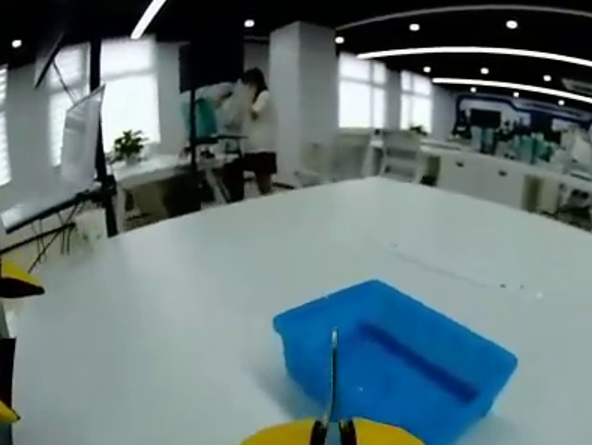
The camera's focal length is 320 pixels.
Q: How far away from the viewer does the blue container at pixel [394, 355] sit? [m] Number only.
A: 0.26
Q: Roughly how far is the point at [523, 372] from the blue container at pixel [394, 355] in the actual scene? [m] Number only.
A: 0.13
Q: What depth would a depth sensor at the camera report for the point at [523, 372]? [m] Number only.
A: 0.22
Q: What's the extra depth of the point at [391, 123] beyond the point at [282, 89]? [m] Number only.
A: 1.36
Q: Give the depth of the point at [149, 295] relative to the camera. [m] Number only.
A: 0.40
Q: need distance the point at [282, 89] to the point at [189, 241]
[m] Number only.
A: 4.03
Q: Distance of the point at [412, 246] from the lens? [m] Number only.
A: 0.53
